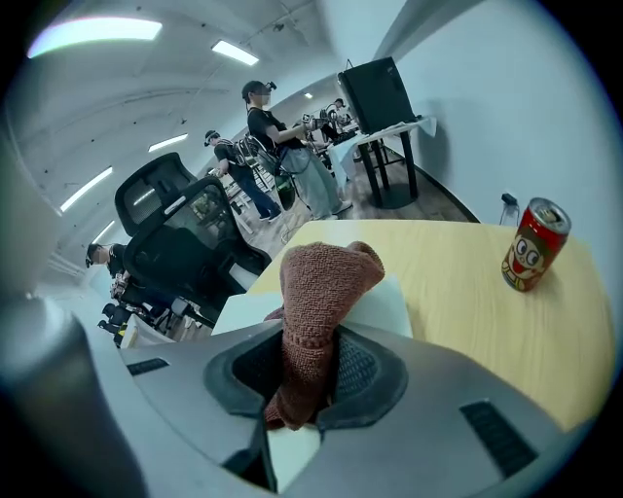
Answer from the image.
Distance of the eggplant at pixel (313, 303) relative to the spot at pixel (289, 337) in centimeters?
I can't spot any eggplant.
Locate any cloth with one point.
(316, 287)
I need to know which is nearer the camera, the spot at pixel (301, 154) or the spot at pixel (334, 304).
the spot at pixel (334, 304)
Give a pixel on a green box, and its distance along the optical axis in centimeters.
I can't find the green box in this picture.
